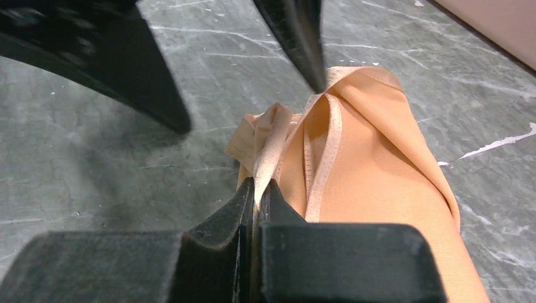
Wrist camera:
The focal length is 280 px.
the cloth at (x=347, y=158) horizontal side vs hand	right
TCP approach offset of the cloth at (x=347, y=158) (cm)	1.6
